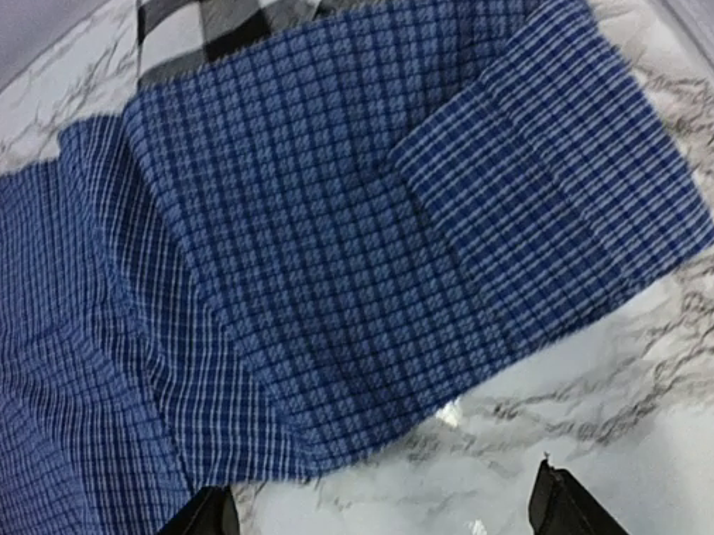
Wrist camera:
In this picture, how far from the camera is the cuff at pixel column 591, row 185? Answer in centimetres. Return JSON. Answer: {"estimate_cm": 17.9}
Find the real distance, not the image one, between the spot at pixel column 165, row 165 and the cuff at pixel column 591, row 185. Answer in centimetres. Return JSON. Answer: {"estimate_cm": 17.8}
Which one is farther, camera-wise: the spot at pixel column 75, row 106 or the spot at pixel column 638, row 199? Return JSON. Answer: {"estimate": "spot at pixel column 75, row 106"}
is the spot at pixel column 556, row 534 nearer to camera compared to the spot at pixel column 551, row 298
Return JSON. Answer: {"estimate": true}
Is the gap between the camera and the spot at pixel column 165, row 165 smaller than 10 cm? Return JSON. Answer: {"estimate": false}
For this image, is the spot at pixel column 140, row 329 less than 20 cm away from the camera? Return JSON. Answer: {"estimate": false}
